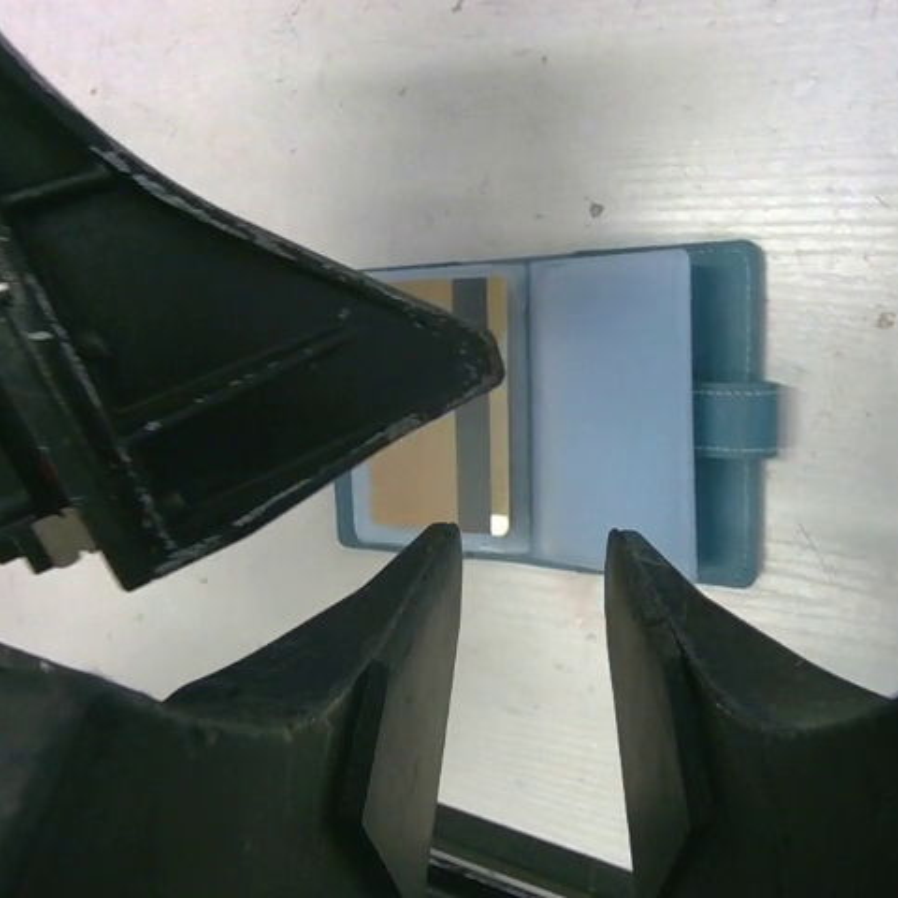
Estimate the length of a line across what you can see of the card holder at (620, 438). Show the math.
Actual size ≈ 10.1 cm
Edges: (546, 565), (578, 254)
Size in the image = sqrt((578 - 546)^2 + (565 - 254)^2) = 313 px
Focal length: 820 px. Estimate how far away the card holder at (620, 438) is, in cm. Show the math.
Distance from the camera = focal length * actual size / size in the image = 820 * 10.1 / 313 = 26.5 cm
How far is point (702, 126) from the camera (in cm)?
24.3
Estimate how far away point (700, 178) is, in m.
0.245
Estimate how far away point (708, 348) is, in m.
0.244
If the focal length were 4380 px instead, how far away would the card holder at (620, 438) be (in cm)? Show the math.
Distance from the camera = focal length * actual size / size in the image = 4380 * 10.1 / 313 = 141.3 cm
